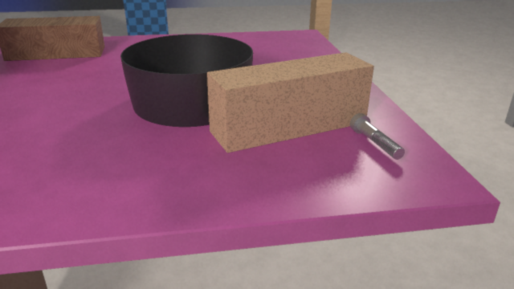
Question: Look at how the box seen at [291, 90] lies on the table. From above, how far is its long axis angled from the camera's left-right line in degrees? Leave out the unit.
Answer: 25

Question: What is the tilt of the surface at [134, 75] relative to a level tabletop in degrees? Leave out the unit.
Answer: 86

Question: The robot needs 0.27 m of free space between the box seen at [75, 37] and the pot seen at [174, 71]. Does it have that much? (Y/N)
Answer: N.

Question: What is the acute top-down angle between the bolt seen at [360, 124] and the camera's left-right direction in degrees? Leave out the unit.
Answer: 70

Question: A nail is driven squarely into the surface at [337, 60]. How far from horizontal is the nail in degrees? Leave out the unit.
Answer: 90

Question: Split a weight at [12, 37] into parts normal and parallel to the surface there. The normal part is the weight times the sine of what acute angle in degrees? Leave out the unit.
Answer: 0

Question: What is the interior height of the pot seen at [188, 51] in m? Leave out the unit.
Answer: 0.07

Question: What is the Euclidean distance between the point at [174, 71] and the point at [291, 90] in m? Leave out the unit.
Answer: 0.26

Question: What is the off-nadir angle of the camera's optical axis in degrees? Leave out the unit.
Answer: 61

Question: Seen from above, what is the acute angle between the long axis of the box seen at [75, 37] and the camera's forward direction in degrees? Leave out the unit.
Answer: 80

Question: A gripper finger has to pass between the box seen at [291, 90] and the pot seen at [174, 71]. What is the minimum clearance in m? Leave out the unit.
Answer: 0.01

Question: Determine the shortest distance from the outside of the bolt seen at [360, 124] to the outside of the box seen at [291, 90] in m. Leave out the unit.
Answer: 0.01

